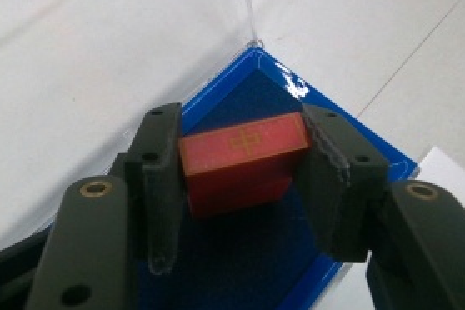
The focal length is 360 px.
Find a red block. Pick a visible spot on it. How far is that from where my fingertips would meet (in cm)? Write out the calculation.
Where the fingertips would meet: pixel (231, 152), depth ≈ 10.8 cm
Red block: pixel (240, 159), depth ≈ 8.2 cm
Ahead = object depth − fingertip depth = 8.2 − 10.8 = -2.6 cm
Right of the fingertips ≈ 0.1 cm
Down from the fingertips ≈ 0.3 cm
Straight-line distance = √(ahead² + right² + down²) = √((-2.6)² + 0.1² + 0.3²) = 2.6 cm
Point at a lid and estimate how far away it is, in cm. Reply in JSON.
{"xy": [22, 60], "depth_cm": 16.7}
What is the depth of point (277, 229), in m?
0.127
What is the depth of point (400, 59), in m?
0.177
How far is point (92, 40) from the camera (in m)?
0.173
